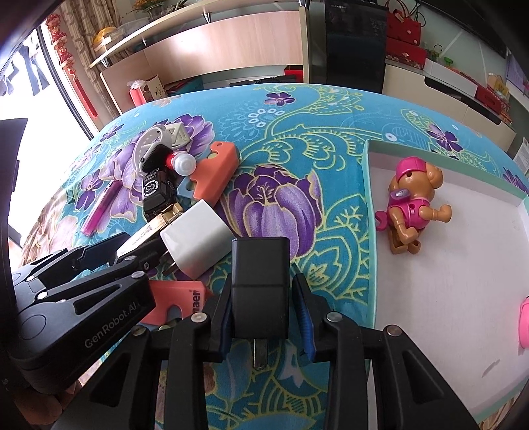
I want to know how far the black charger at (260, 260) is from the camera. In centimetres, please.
9.3 cm
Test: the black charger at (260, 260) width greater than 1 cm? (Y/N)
Y
